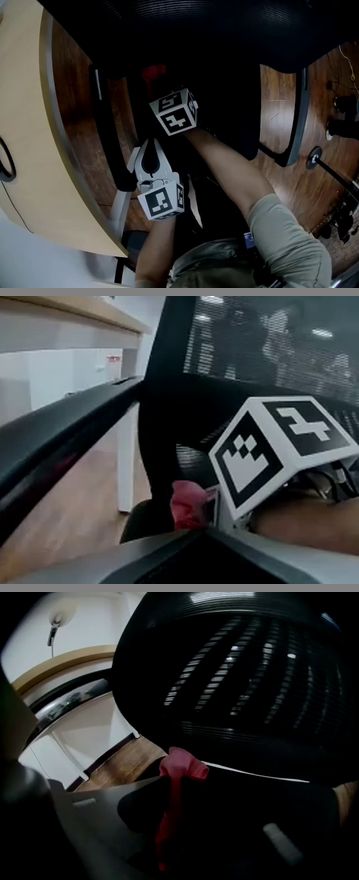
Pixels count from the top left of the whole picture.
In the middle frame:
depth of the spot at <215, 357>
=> 250 mm
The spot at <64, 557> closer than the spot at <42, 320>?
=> no
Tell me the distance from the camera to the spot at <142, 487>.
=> 1154 mm
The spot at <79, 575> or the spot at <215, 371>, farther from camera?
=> the spot at <215, 371>
